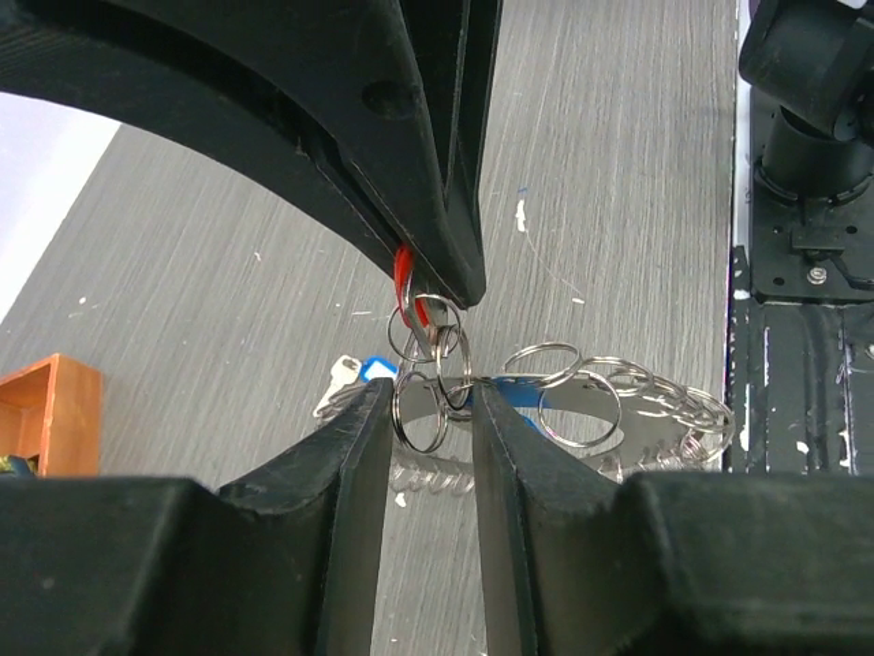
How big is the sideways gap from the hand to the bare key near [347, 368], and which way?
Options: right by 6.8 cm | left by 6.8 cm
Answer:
left by 6.8 cm
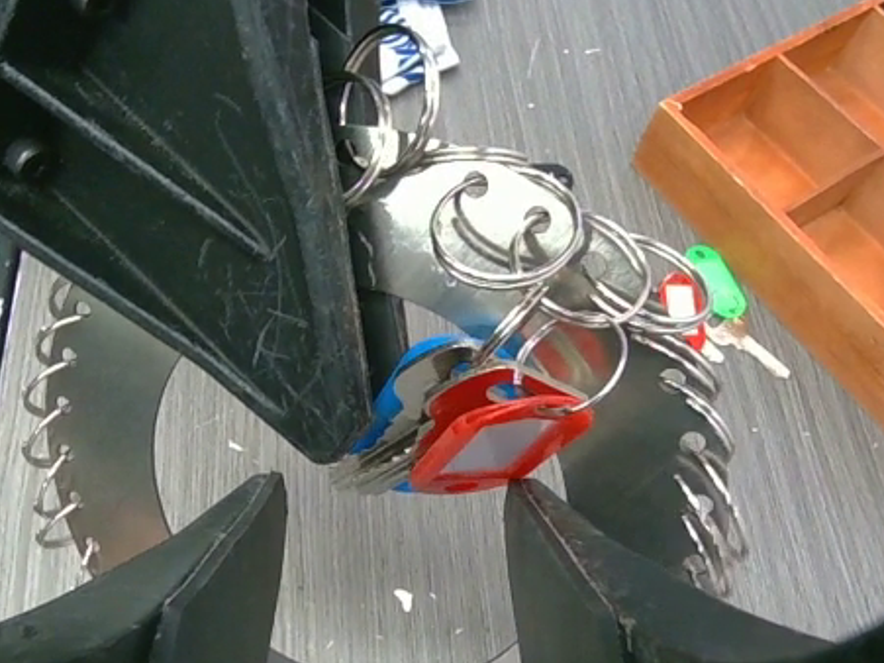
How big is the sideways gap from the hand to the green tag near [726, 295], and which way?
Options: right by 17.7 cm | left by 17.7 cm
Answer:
right by 17.7 cm
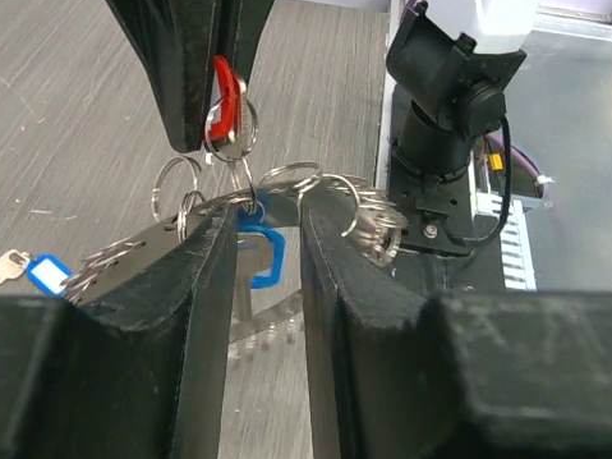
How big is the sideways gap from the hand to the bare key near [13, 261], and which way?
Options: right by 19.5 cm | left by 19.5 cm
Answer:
left by 19.5 cm
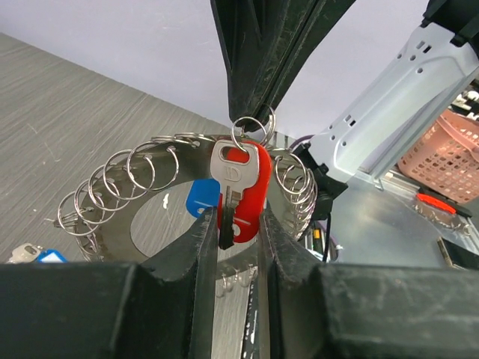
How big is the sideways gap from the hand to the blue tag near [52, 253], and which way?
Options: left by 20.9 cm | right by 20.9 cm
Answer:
left by 20.9 cm
